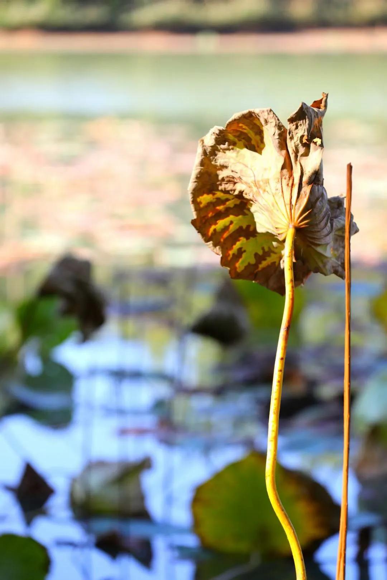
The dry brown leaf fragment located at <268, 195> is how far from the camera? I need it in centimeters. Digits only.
141.8
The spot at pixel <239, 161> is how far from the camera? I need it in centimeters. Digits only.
143.1
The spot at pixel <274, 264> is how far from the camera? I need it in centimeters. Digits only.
148.7
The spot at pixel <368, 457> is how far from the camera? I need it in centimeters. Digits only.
299.7
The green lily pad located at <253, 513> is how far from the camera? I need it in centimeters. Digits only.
239.4
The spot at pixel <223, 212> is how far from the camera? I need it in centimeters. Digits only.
146.7
